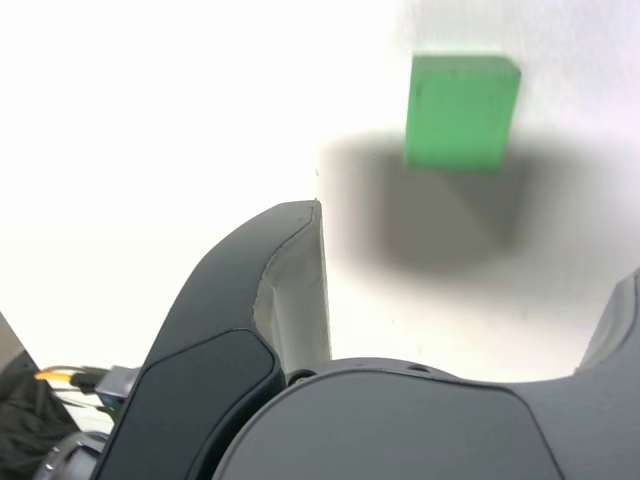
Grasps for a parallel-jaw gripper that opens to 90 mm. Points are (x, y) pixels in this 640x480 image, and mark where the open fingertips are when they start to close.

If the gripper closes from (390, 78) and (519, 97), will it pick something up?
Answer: Yes

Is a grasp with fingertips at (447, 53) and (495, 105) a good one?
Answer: No

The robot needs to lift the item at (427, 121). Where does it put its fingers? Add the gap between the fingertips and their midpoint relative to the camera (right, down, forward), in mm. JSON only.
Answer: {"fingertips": [[383, 100], [523, 105]], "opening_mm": 62, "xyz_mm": [61, -63, 177]}

